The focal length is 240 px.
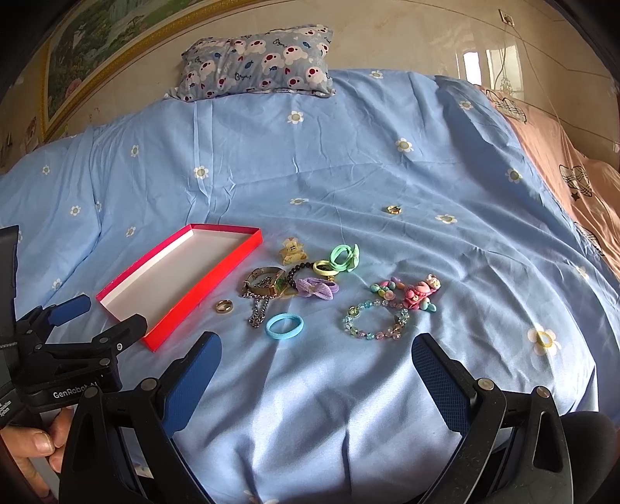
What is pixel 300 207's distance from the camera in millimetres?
524

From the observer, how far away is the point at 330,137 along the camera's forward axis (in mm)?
602

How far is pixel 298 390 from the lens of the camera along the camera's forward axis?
177 mm

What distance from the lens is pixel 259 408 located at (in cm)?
16.5

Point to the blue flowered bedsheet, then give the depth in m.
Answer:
[349,162], 0.590 m

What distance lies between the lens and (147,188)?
624 millimetres

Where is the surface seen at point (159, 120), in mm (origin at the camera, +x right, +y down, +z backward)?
(-518, -486, -560)

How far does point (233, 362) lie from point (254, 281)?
15.0 centimetres

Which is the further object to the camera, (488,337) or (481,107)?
(481,107)

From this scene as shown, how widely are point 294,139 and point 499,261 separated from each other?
0.59 m

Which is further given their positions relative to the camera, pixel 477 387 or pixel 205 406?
pixel 205 406

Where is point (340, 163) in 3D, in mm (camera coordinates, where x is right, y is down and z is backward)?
(69, -275, -594)

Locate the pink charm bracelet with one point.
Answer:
(410,295)

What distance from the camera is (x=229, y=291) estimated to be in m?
0.32

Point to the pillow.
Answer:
(258, 61)

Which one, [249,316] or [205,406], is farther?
[249,316]

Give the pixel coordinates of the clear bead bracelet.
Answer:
[373, 318]

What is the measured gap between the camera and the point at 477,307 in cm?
21.4

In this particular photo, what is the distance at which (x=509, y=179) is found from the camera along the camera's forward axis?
421mm

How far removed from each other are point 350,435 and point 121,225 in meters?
0.92

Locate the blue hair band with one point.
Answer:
(284,326)

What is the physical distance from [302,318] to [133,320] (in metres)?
0.17
